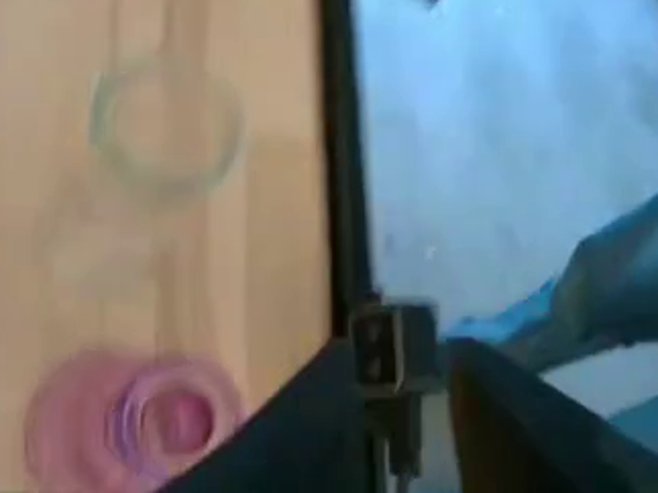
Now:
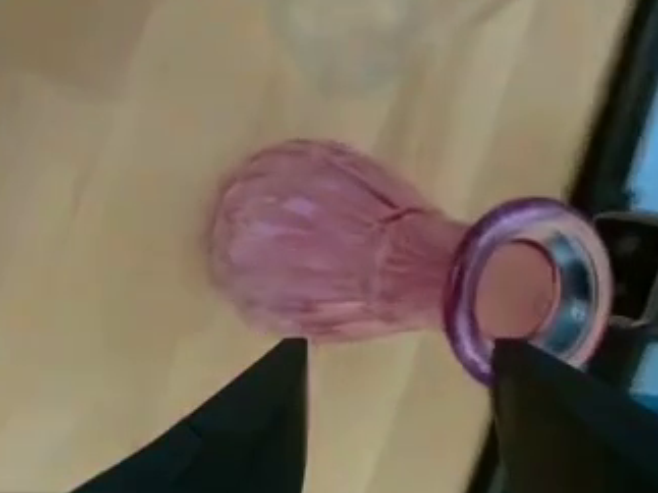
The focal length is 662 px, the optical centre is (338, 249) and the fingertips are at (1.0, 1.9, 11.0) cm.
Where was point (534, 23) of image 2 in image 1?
[250, 185]
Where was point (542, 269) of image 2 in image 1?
[178, 407]
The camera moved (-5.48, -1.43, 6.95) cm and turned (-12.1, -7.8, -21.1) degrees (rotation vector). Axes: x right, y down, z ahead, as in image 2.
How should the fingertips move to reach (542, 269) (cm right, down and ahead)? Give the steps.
Same point in image 1: (178, 407)
Lens distortion: small
Corrected for the turn = (178, 407) rotated by (12.1, 7.8, 21.1) degrees = (253, 216)
Shift in x = 253 - 542 = -289 px
Pixels from centre = 253 - 338 = -85 px
Depth = (focal length · move right - pixels from centre · move ahead) / shift = (662 · (-5.48) - (-85) · 6.95) / (-289) = (-3627.76 - (-590.75)) / (-289) = -3037.01 / (-289) = 10.5 cm
Right of the camera = (x - centre x) · depth / focal length = (542 - 338) · 10.5 / 662 = 3.2 cm
Down from the camera = (y - centre y) · depth / focal length = (269 - 249) · 10.5 / 662 = 0.3 cm
From the fingertips = (right, down, depth) - fingertips = (3.2, 0.3, 10.5) - (1.0, 1.9, 11.0) = (2.2, -1.6, -0.5) cm
Would the fingertips close on that exact spot? maybe
